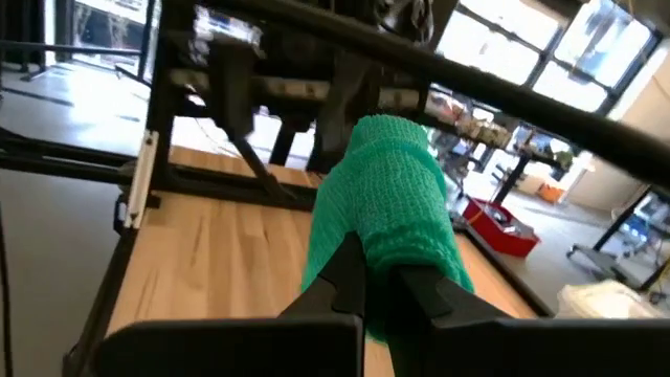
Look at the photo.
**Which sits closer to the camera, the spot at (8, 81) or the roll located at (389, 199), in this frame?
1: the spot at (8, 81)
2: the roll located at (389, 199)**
2: the roll located at (389, 199)

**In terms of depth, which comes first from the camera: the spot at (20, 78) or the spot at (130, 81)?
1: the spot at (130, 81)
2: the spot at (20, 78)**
2: the spot at (20, 78)

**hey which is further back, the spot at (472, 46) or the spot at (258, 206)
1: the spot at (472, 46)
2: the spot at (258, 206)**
1: the spot at (472, 46)

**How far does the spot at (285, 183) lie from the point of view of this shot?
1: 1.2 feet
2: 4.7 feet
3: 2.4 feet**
3: 2.4 feet

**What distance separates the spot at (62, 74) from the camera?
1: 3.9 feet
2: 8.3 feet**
2: 8.3 feet

